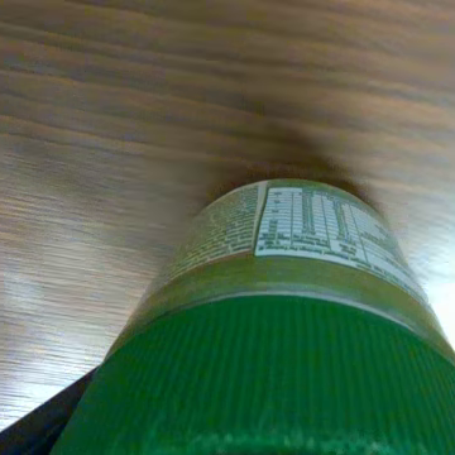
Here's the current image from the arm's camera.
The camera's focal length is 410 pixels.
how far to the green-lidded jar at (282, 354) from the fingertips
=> 4.6 centimetres from the fingertips.
